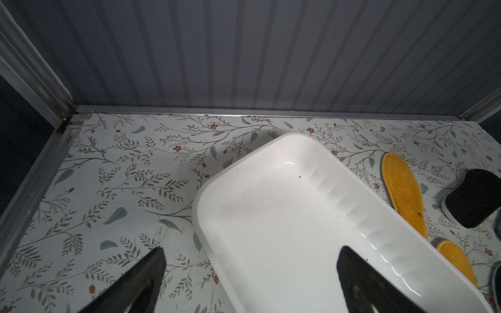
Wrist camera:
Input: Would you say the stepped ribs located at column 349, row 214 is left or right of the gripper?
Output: To bring the tool in line with the stepped ribs located at column 349, row 214, nudge it right.
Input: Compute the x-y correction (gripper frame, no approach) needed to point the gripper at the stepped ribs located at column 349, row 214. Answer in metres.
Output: In the end effector's frame, pointing the fingers straight at the stepped ribs located at column 349, row 214 calls for a shift of 0.176 m right and 0.139 m down.
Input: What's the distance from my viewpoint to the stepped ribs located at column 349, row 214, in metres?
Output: The stepped ribs located at column 349, row 214 appear at a camera distance of 0.312 m.
